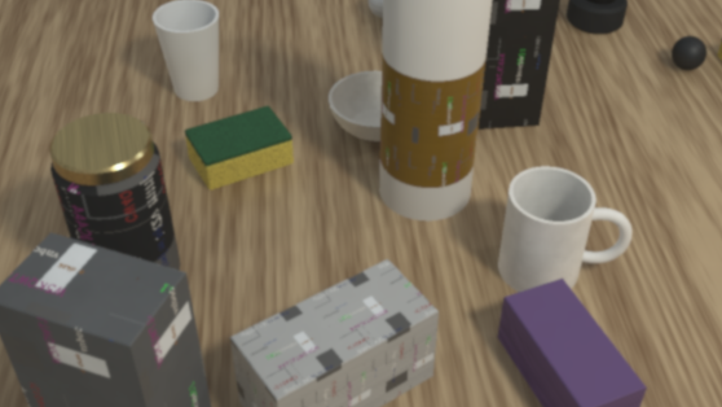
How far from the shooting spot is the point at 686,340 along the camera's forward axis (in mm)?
716

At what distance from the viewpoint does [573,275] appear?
0.747 metres

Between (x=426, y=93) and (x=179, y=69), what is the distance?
0.316m

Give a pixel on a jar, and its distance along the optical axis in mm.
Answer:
(114, 187), 664 mm

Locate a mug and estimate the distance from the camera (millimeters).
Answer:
[553,243], 707 millimeters

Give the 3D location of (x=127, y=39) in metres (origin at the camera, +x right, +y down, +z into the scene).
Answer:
(-0.267, -0.188, 1.048)

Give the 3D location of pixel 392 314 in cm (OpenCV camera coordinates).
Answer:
(2.3, 7.9, 63.7)

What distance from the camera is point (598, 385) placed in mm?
622

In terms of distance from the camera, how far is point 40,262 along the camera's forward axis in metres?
0.551

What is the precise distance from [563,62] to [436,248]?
1.139 ft

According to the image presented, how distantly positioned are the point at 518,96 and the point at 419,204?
179 millimetres

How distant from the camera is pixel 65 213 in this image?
693 millimetres

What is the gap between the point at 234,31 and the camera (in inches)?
41.86

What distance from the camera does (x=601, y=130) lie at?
3.039ft

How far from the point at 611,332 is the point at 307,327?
262mm

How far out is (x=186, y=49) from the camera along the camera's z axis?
90.8cm

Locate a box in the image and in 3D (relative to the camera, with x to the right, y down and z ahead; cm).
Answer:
[108, 363], at (-14.4, 9.2, 52.4)
